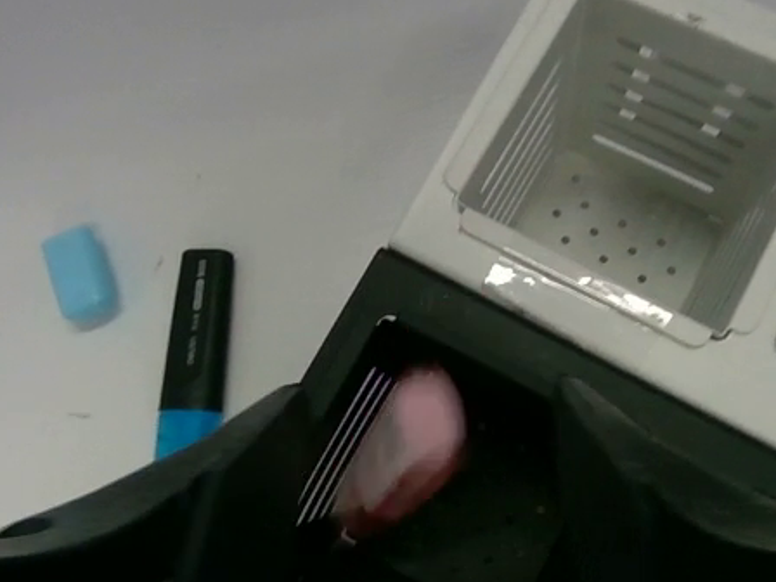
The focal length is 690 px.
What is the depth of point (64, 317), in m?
0.30
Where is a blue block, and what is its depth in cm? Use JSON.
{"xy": [82, 279], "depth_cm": 29.9}
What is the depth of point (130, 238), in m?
0.32
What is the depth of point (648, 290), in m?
0.27
